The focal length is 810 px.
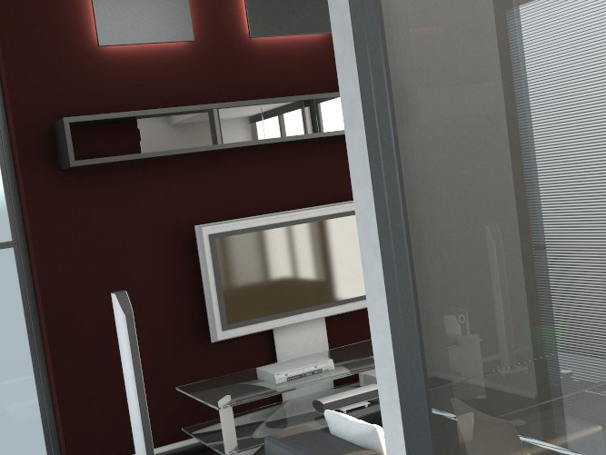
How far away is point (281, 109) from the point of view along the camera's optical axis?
5.57 metres

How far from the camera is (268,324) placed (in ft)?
18.4

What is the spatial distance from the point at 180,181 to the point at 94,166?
0.61 metres

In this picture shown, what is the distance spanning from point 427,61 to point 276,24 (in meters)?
5.03

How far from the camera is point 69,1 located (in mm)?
5156

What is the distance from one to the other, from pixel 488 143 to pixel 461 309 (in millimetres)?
208

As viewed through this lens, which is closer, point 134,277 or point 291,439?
point 291,439

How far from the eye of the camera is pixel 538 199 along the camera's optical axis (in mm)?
859

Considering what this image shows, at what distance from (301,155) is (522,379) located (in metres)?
5.12

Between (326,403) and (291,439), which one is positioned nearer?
(291,439)

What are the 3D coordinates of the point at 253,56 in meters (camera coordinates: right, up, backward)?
(-0.36, 1.22, -5.80)

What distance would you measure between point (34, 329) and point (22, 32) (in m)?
1.92

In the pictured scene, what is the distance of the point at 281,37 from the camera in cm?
591

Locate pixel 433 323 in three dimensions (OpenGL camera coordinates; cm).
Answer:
(17, -12, -104)

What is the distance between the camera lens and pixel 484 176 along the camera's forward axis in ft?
3.03

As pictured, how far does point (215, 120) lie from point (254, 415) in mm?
2034

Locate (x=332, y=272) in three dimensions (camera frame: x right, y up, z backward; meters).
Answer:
(0.21, -0.33, -5.87)

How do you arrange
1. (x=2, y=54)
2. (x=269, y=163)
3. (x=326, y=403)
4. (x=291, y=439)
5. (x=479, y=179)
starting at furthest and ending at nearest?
(x=269, y=163), (x=326, y=403), (x=2, y=54), (x=291, y=439), (x=479, y=179)

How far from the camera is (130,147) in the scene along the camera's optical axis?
5.34m

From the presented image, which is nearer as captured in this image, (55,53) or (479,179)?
(479,179)

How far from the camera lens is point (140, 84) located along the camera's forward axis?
5383 mm

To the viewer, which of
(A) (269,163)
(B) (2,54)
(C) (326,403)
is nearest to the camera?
(B) (2,54)

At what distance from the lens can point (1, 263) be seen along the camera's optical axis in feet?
16.8
